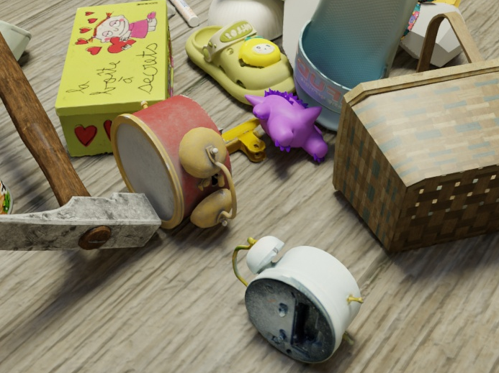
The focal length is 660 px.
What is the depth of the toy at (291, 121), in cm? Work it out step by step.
Opposite edges: (244, 95), (323, 159)
True size ≈ 10.9 cm
Size in the image = √((323 - 244)² + (159 - 95)²) = 102 px
Distance from the camera = focal length × true size / size in the image = 660 × 10.9 / 102 = 70.5 cm
